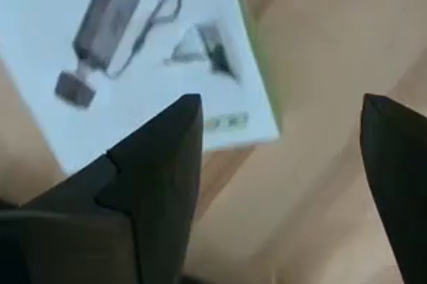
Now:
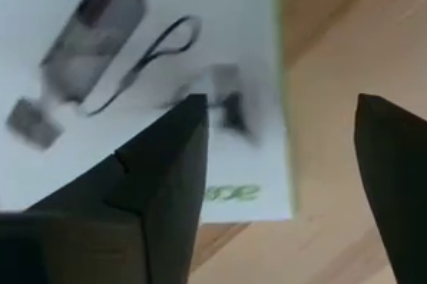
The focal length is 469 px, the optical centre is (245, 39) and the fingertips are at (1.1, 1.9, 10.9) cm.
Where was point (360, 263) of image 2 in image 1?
[343, 173]
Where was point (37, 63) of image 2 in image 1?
[71, 44]
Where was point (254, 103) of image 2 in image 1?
[233, 50]
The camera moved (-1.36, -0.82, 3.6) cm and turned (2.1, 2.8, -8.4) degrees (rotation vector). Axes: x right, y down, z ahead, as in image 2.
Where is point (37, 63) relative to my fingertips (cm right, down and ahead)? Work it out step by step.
In image 1: (71, 44)
Lens distortion: small
Corrected for the turn = (71, 44) rotated by (-2.1, -2.8, 8.4) degrees = (44, 34)
Disparity in y = 34 − 63 = -29 px
Pixels from centre = 34 − 39 = -5 px
Depth = (focal length × move down − pixels from centre × move ahead) / disparity = (469 × (-0.82) − (-5) × 3.6) / (-29) = (-384.58 − (-18)) / (-29) = -366.58 / (-29) = 12.6 cm
Right of the camera = (x − centre x) × depth / focal length = (37 − 245) × 12.6 / 469 = -5.6 cm
Down from the camera = (y − centre y) × depth / focal length = (63 − 39) × 12.6 / 469 = 0.6 cm
Offset = (right, down, depth) − fingertips = (-5.6, 0.6, 12.6) − (1.1, 1.9, 10.9) = (-6.7, -1.3, 1.7) cm
Would the fingertips close on that exact spot? no
